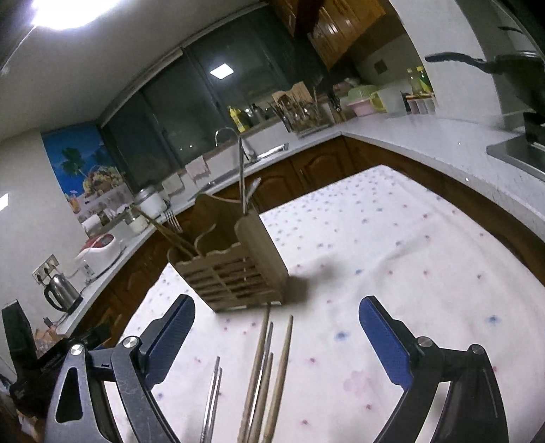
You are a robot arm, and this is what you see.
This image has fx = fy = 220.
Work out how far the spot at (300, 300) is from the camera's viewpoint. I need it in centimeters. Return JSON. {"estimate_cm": 29.3}
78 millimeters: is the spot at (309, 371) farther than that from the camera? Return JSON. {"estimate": true}
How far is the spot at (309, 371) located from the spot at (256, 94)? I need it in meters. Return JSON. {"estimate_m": 2.025}
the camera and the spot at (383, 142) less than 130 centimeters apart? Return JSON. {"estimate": true}
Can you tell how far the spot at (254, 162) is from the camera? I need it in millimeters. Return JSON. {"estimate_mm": 1664}
